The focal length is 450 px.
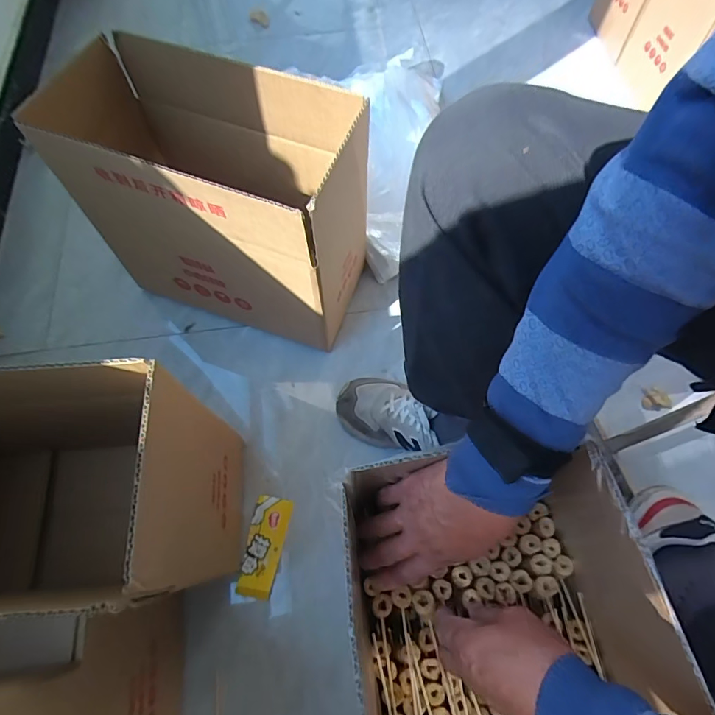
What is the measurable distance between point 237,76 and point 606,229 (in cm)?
51.3

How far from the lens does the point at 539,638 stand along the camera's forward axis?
30.2 centimetres

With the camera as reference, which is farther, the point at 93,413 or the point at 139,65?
the point at 93,413

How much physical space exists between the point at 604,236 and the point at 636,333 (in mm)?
58

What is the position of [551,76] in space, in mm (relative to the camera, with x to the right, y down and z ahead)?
(472, -682, 1097)

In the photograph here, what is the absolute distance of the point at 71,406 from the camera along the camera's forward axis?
2.255 ft

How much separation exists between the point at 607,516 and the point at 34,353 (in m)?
0.86

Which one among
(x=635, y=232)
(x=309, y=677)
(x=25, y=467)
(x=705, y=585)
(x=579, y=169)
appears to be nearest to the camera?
(x=635, y=232)

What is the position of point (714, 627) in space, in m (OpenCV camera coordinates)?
(0.345, 0.261, 0.433)

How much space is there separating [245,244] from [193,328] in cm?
28.8

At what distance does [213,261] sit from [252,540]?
39.6 cm

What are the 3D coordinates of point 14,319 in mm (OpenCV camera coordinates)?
(-594, -66, 775)

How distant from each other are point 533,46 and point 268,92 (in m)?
0.93

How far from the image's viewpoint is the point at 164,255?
659mm

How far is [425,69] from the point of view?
102.1 cm

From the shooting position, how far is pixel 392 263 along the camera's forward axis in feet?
2.61

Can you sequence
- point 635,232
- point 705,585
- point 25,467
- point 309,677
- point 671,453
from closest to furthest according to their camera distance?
1. point 635,232
2. point 705,585
3. point 309,677
4. point 25,467
5. point 671,453

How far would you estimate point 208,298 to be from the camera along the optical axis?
0.73 metres

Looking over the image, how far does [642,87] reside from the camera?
3.260 ft

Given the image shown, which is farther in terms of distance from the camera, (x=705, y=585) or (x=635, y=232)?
(x=705, y=585)

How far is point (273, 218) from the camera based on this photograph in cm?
48.0

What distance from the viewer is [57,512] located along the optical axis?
62.0 centimetres

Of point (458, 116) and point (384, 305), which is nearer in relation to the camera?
point (458, 116)
